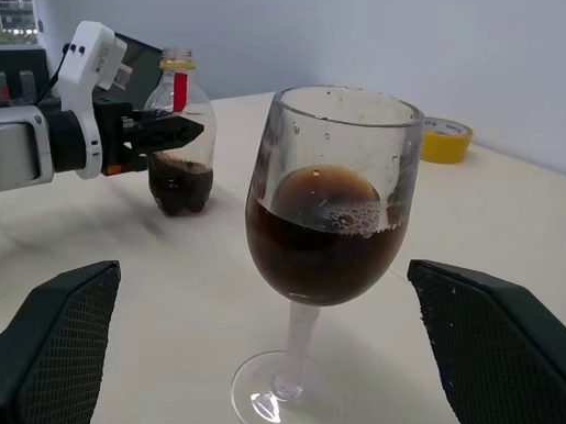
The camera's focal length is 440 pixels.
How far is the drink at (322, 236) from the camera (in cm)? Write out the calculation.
Real size: about 5.9 cm
Edges: (274, 192), (373, 283)
Size in pixels = sqrt((373 - 274)^2 + (283 - 192)^2) = 134 px
Depth = focal length * real size / size in pixels = 440 * 5.9 / 134 = 19.4 cm
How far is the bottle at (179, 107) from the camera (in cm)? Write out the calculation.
Real size: about 15.4 cm
Edges: (177, 48), (185, 214)
Size in pixels = sqrt((185 - 177)^2 + (214 - 48)^2) = 166 px
Depth = focal length * real size / size in pixels = 440 * 15.4 / 166 = 40.8 cm
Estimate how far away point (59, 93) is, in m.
0.354
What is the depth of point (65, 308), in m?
0.073
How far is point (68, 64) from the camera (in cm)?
34.1
